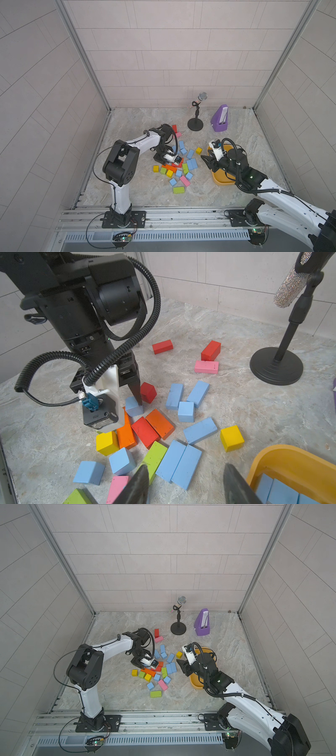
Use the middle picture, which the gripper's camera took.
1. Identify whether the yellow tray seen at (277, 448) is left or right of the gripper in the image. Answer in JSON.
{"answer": "right"}
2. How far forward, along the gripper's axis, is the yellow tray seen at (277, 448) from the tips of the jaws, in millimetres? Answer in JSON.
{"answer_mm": 80}
